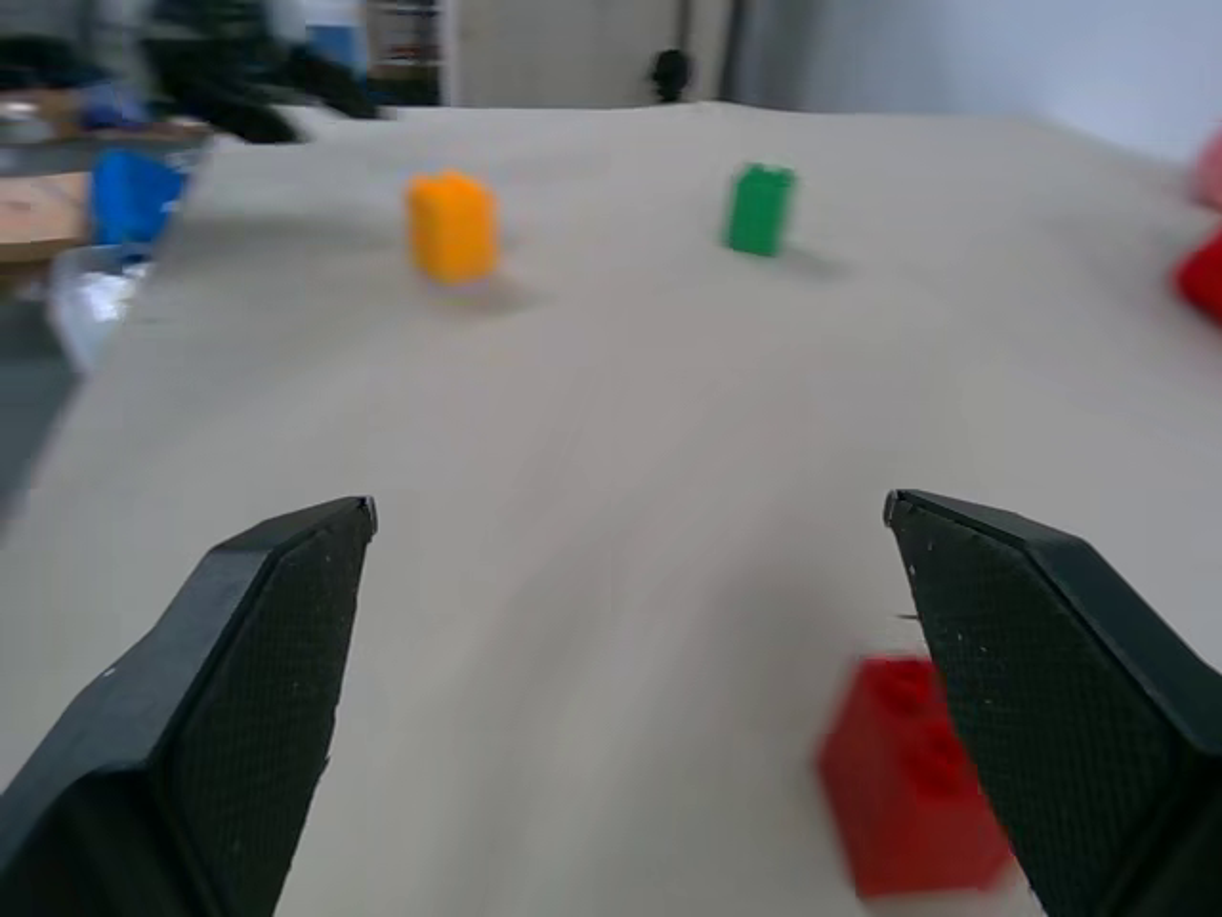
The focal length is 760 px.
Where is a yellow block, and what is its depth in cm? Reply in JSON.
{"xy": [451, 209], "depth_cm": 35.0}
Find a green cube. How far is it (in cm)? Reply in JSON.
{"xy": [760, 190], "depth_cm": 40.8}
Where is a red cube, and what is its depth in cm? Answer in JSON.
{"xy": [919, 826], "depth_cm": 13.4}
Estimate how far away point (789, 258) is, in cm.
41.8
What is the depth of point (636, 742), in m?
0.172
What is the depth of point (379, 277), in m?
0.365
